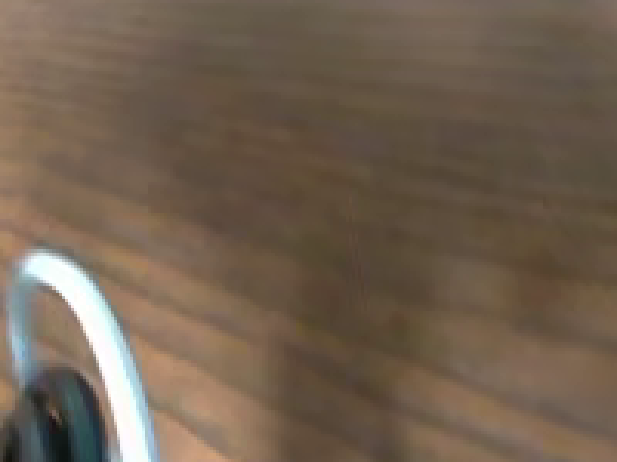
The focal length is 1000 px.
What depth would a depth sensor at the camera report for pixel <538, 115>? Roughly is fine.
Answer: About 216 millimeters from the camera.
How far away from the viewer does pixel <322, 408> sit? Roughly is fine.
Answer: Close to 219 millimeters.
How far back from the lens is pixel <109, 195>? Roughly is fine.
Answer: I'd estimate 272 millimeters.
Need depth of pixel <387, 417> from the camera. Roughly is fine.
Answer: Close to 211 millimeters.
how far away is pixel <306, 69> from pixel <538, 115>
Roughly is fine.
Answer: Roughly 60 millimeters in a straight line.
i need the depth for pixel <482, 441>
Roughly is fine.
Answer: It's 200 millimeters away.
